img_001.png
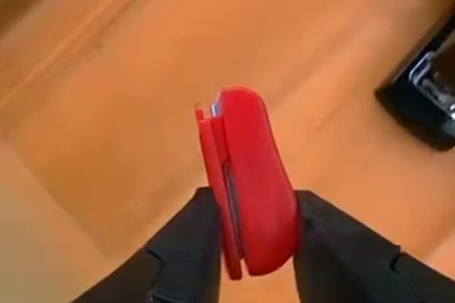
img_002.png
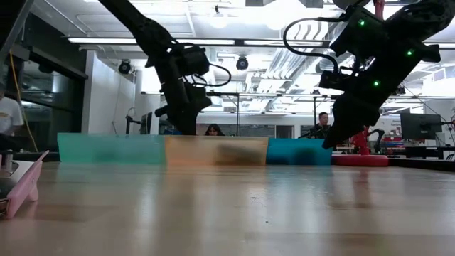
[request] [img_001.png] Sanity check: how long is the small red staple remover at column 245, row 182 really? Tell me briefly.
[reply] Probably 3.9 cm.
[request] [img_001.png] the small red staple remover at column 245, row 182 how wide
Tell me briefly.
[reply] Somewhere near 1.5 cm.
